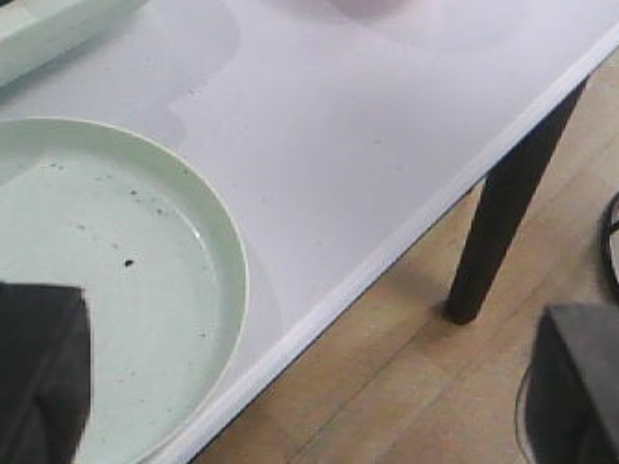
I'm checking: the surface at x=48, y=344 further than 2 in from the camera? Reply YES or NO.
YES

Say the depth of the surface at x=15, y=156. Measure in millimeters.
approx. 447 mm

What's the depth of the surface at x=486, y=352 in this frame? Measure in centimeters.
approx. 134.2 cm

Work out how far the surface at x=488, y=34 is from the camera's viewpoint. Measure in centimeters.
approx. 56.5 cm

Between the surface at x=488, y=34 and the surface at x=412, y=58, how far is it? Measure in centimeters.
approx. 5.9 cm

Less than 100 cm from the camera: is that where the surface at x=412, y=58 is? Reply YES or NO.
YES

